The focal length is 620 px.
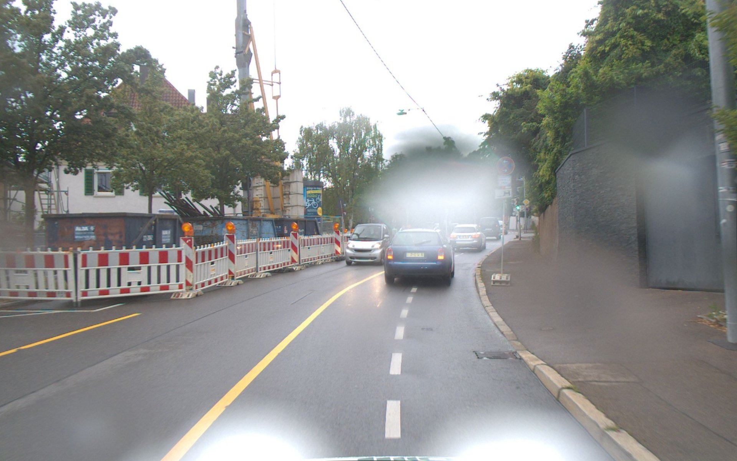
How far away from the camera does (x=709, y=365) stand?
6046 millimetres

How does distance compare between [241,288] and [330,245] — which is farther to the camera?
[330,245]

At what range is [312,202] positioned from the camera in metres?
37.4

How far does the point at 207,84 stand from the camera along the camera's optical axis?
27201 millimetres

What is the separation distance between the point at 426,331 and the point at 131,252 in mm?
6743

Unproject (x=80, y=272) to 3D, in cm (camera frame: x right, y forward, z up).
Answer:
(-559, 1209, -76)

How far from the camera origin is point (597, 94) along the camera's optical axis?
17431 mm

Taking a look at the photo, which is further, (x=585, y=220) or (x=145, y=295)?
(x=585, y=220)

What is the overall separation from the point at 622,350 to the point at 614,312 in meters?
2.56

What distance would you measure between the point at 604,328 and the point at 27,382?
694 centimetres

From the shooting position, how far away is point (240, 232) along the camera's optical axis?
18.8 metres

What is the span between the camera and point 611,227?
551 inches

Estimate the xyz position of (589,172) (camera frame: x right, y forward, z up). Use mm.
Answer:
(5269, 14714, 1317)

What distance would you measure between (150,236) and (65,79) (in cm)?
428

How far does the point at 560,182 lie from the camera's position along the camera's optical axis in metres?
18.1

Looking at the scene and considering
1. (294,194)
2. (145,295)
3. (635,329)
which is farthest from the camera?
(294,194)

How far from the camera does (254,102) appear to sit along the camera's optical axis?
86.1ft

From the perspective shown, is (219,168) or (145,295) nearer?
(145,295)

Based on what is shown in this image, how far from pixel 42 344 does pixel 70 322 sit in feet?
6.13

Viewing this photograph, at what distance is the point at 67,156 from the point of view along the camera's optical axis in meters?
16.0

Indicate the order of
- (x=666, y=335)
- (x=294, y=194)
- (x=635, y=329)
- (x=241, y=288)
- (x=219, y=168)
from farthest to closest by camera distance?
(x=294, y=194)
(x=219, y=168)
(x=241, y=288)
(x=635, y=329)
(x=666, y=335)

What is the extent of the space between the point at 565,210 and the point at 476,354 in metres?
10.8

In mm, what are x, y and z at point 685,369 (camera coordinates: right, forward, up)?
(3082, 6014, -1285)
